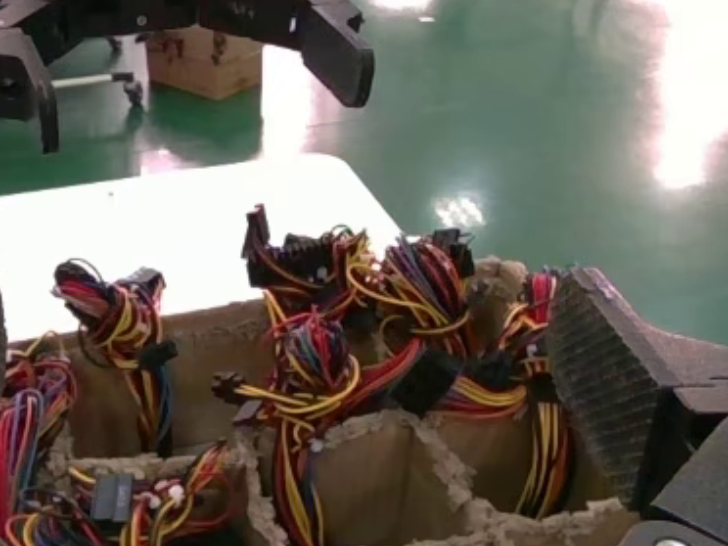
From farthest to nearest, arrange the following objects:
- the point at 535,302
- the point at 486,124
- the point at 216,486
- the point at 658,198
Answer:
the point at 486,124 > the point at 658,198 > the point at 535,302 > the point at 216,486

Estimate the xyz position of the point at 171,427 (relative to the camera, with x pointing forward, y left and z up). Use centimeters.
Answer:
(48.1, 11.1, -8.9)

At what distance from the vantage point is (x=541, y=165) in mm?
2670

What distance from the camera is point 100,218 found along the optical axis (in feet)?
3.239

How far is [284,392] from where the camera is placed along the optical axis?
40.3 cm

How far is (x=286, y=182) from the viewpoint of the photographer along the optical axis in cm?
108.1

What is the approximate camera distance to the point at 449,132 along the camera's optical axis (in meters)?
2.834

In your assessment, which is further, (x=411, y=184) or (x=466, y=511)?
(x=411, y=184)

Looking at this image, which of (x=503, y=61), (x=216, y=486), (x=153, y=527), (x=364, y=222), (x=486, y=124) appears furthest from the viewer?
(x=503, y=61)

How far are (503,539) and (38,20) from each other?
0.290 metres

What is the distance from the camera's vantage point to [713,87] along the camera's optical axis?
3.149 meters

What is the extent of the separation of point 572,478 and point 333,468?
132 mm

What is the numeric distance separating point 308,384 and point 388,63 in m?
3.010

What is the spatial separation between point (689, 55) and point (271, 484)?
3.310m

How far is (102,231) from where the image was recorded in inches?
37.84

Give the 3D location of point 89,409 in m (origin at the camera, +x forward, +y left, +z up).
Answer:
(0.476, 0.158, -0.079)

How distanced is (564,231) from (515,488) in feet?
6.372

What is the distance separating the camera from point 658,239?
2.353m

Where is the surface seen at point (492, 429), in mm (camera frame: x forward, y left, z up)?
(467, -65, -82)

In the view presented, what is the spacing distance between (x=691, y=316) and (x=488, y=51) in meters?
1.609

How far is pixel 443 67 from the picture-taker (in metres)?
3.252

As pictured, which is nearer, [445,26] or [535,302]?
[535,302]

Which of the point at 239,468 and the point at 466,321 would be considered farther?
the point at 466,321
